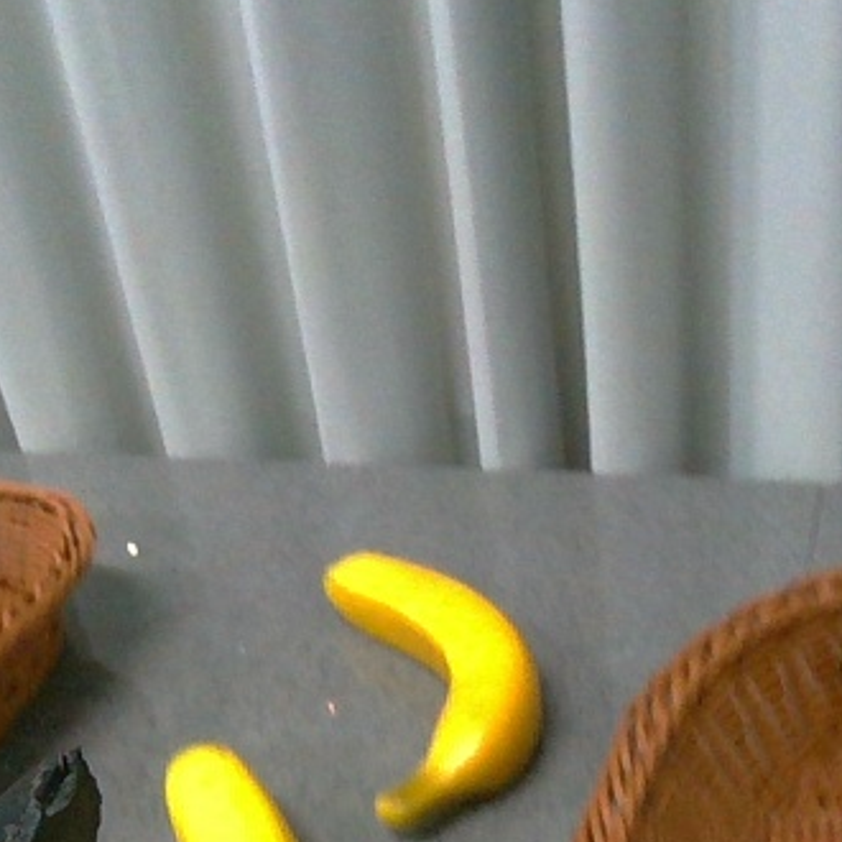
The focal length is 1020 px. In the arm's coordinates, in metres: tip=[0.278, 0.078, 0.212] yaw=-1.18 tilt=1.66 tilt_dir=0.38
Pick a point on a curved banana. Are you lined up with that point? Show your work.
Curved banana: at (406, 605)
Going straight down, the gripper lands: below the image
Offset right in the image: about -0.028 m
Offset up in the image: about 0.328 m
Image right, in the arm's axes = (cos(yaw), sin(yaw)) = (cos(-1.18), sin(-1.18)) = (0.381, -0.925)
Image up, in the arm's axes = (-sin(yaw), cos(yaw)) = (0.925, 0.381)
Move = offset right * image right + offset up * image up = -0.028 * (0.381, -0.925) + 0.328 * (0.925, 0.381) = (0.293, 0.151) m
Goal = tip + move = (0.278, 0.078) + (0.293, 0.151) = (0.571, 0.229) m
Distance to move = sqrt(0.293^2 + 0.151^2) = 0.330 m
Lined up (within 0.02 m)? 0.330 >= 0.02, so no
